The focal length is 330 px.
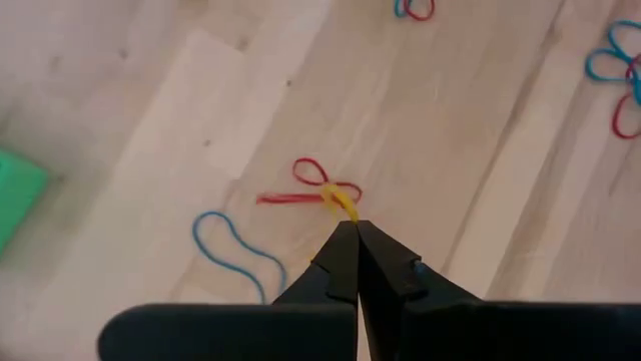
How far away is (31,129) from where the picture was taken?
0.829ft

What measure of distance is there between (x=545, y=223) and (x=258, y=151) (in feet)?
0.856

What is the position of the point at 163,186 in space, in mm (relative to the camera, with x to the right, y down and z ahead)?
(-128, 2, 260)

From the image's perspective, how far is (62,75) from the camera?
25.7 cm

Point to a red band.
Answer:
[298,198]

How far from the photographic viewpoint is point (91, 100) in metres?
0.258

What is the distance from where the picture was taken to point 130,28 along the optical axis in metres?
0.264

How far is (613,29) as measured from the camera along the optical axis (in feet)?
1.001

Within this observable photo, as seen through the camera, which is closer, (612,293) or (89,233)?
(89,233)

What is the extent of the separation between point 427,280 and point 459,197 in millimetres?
238

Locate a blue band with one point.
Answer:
(235, 255)

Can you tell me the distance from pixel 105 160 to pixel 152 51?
0.317 ft

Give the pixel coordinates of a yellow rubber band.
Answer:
(341,198)

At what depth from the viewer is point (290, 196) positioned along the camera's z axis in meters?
0.269

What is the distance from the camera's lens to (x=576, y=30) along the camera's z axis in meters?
0.301

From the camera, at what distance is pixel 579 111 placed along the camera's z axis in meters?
0.298

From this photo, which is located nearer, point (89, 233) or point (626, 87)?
point (89, 233)

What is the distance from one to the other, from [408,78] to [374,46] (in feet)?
0.134

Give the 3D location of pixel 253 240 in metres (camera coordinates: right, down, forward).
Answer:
(-0.056, 0.046, 0.265)
